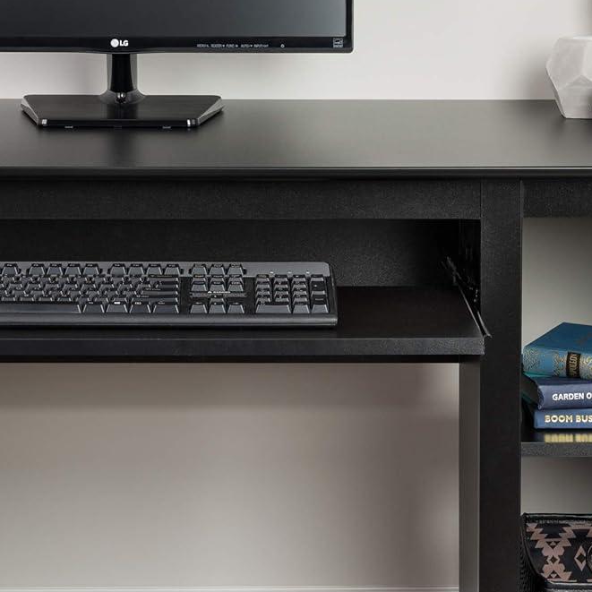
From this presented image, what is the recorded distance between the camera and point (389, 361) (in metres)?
2.13

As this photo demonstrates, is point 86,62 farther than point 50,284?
Yes

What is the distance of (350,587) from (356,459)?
216 millimetres

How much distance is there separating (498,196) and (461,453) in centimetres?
56

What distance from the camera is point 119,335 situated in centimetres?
204

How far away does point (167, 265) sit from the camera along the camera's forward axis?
2.18m

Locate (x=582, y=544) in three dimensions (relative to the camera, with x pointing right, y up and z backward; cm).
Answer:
(44, -38, -255)

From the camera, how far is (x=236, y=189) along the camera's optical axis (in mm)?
2151

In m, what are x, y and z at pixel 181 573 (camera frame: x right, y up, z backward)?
(-0.19, -0.46, -2.75)

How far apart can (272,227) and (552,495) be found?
69cm

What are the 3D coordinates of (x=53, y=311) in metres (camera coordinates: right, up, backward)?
(-0.30, -0.02, -2.05)

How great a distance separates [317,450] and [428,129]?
62cm

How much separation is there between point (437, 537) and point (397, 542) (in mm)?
68

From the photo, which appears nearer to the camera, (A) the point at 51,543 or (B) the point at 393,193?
(B) the point at 393,193

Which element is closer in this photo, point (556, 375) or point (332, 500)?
point (556, 375)

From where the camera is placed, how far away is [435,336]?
209cm

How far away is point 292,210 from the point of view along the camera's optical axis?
85.0 inches

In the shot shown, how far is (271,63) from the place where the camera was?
2659mm

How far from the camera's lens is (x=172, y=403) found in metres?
2.71

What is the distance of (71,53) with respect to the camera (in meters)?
2.54

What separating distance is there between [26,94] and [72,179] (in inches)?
22.3
